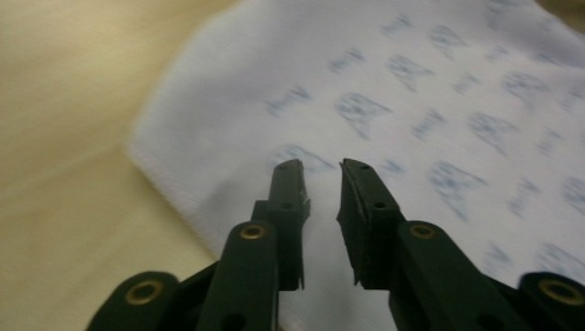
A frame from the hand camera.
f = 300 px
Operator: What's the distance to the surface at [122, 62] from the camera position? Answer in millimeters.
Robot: Depth: 156 millimeters.
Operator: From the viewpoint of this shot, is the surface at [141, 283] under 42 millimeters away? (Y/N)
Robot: N
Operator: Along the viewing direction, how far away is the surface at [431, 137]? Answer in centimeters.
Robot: The depth is 16 centimeters.
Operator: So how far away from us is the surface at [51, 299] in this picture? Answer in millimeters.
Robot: The surface at [51, 299] sits about 100 millimeters away.
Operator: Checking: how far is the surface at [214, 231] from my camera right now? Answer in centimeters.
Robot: The depth is 10 centimeters.
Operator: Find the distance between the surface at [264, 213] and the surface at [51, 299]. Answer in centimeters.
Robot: Estimated: 8 centimeters.
